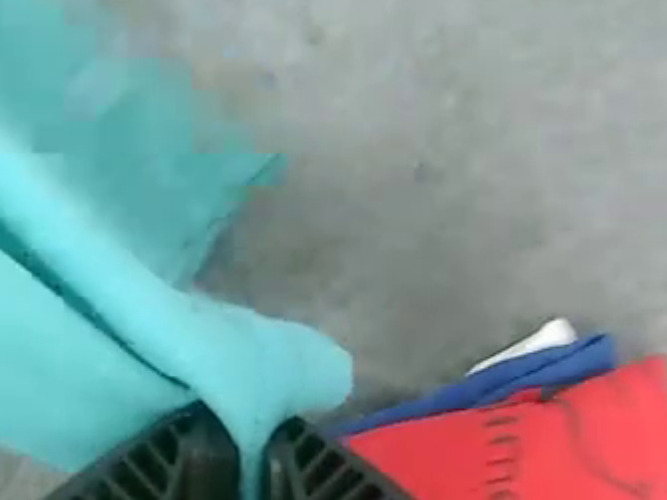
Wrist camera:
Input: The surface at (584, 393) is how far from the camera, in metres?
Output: It's 0.336 metres away.
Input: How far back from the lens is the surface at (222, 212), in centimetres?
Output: Estimated at 33.7 centimetres.
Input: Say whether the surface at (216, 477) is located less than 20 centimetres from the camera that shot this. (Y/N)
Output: Y
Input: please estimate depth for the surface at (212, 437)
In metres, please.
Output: Close to 0.126 metres.
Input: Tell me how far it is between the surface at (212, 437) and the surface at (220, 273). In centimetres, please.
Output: Straight line: 21.2 centimetres.
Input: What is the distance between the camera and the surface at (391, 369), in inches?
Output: I'd estimate 14.1 inches.
